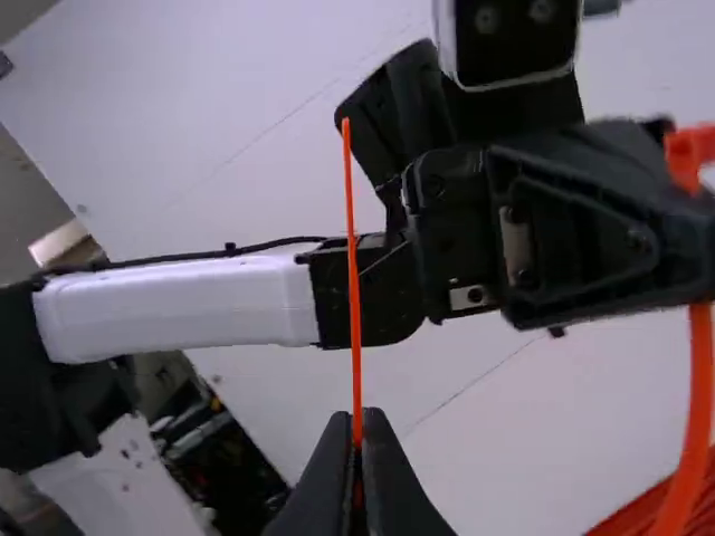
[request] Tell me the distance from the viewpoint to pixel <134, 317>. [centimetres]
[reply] 27.0
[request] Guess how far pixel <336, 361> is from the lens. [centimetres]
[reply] 80.3
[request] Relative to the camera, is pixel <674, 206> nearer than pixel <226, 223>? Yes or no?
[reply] yes
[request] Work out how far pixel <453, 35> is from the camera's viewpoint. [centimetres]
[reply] 13.7
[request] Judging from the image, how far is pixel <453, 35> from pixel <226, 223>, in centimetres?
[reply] 68.6
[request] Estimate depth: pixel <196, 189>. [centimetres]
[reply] 76.1
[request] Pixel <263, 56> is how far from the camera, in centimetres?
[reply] 74.3
